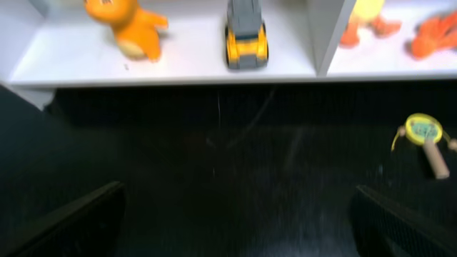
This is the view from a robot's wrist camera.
- In the wrist-mounted camera's picture, how far above or below the tool's aim does the probable toy at (365,15) appear?
(a) up 7 cm
(b) down 7 cm
- (a)
- Across and up/down, how far is the orange toy at (435,39) from where the TCP is pointing?
(a) left 28 cm / up 4 cm
(b) right 28 cm / down 4 cm
(c) left 28 cm / down 4 cm
(d) right 28 cm / up 4 cm
- (d)
- Test item: indicate whether the probable toy at (365,15) is located left or right of the gripper.
(a) left
(b) right
- (b)
- How much more forward travel do the fingers need to be level with the orange toy at (435,39)?
(a) 106 cm
(b) 29 cm
(c) 56 cm
- (b)
